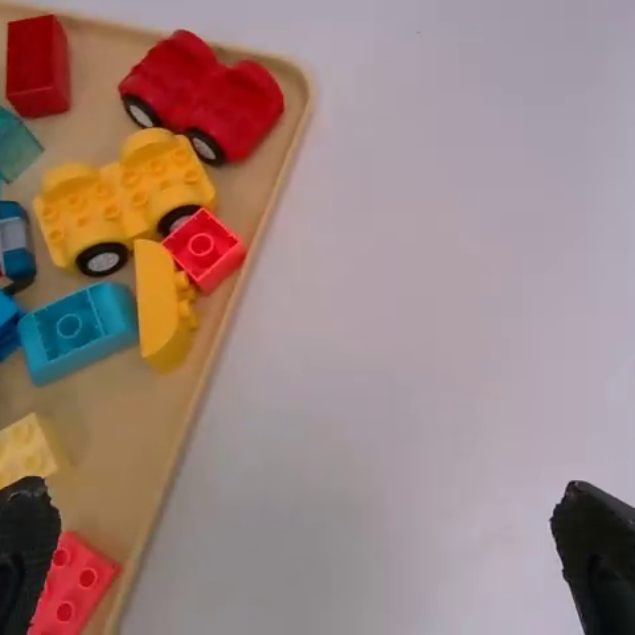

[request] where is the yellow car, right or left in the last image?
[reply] Left.
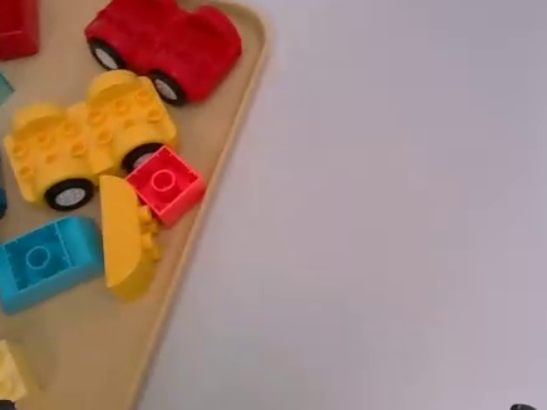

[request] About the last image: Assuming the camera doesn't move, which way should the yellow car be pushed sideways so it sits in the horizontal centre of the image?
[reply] Right.
